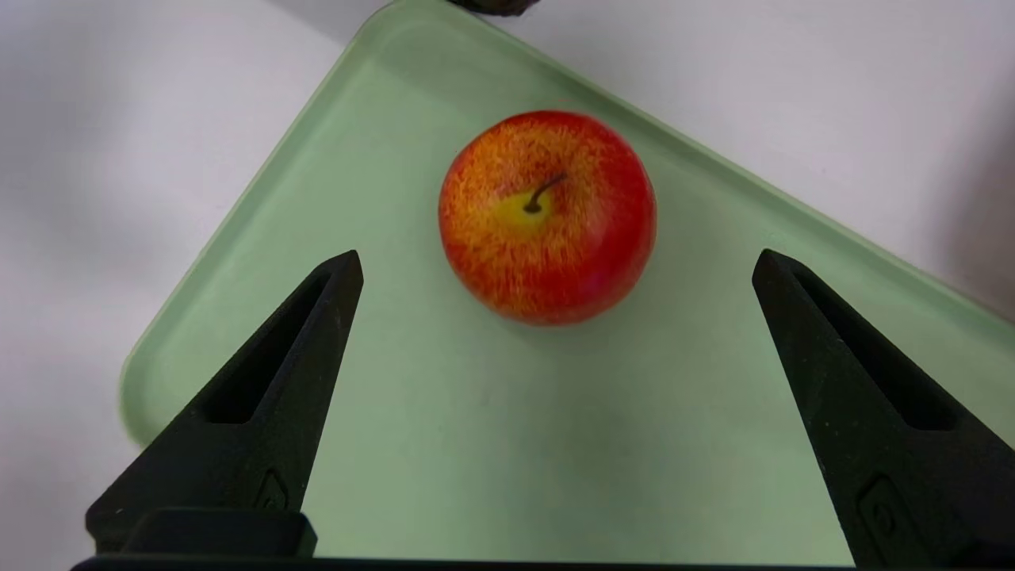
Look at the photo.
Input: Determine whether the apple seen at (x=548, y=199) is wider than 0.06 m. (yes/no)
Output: yes
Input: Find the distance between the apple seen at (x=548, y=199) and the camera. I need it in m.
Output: 0.168 m
